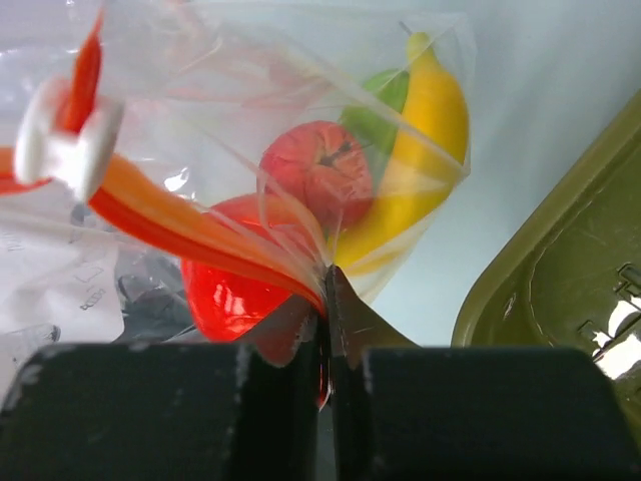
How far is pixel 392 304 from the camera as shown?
367 millimetres

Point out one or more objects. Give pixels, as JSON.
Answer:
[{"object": "yellow toy banana", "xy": [433, 150]}, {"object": "zip-top bag", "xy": [250, 89]}, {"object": "basket", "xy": [561, 291]}]

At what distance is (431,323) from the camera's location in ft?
1.155

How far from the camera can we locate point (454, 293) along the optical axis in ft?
1.102
